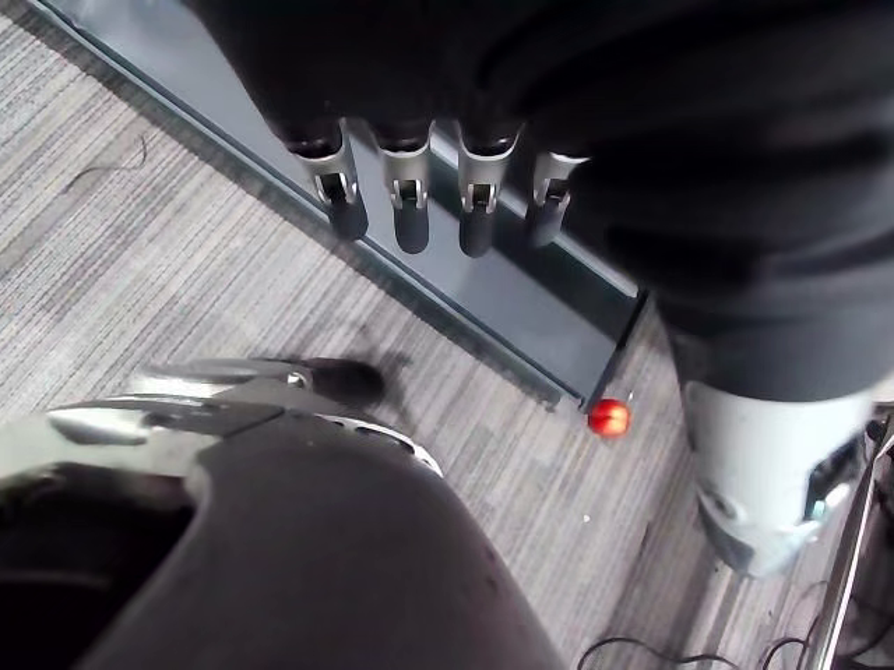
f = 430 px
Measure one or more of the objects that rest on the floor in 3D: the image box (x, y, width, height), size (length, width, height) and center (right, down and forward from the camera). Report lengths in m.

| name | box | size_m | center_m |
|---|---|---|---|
| red ball | [588, 399, 43, 38] | [0.056, 0.053, 0.042] | [0.246, 0.127, 0.655] |

